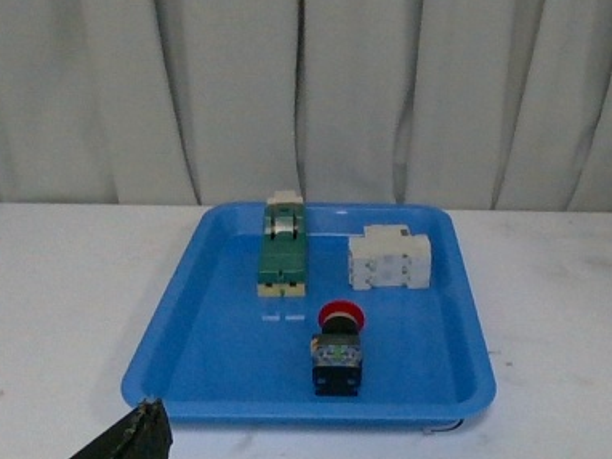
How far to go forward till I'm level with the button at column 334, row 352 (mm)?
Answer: 311mm
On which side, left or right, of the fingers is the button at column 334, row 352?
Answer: Left
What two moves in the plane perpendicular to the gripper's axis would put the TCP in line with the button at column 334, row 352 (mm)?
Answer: 28mm left, then 222mm down
